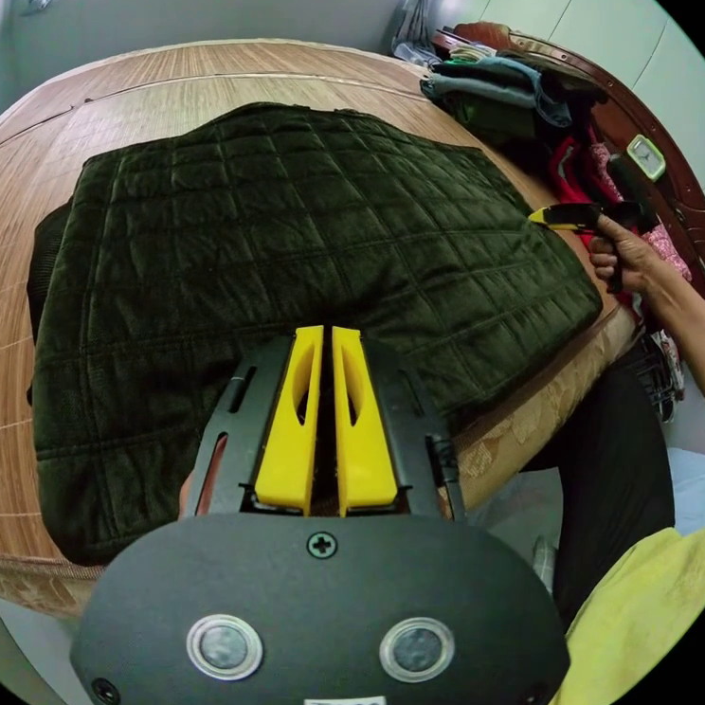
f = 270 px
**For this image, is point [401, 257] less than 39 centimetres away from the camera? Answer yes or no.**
Yes.

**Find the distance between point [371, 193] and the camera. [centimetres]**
22.5 centimetres.

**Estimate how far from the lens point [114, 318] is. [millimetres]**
112 millimetres.

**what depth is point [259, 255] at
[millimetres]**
163 millimetres.

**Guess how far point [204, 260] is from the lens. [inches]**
5.9 inches.

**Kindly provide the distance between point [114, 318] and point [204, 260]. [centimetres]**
6.8 centimetres.

